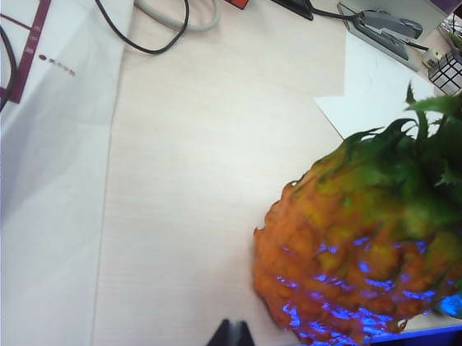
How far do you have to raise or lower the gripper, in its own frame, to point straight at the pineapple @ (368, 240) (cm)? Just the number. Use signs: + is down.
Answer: 2.6
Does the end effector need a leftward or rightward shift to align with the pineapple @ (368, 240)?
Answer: right
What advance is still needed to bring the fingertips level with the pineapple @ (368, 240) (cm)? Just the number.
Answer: 6.8
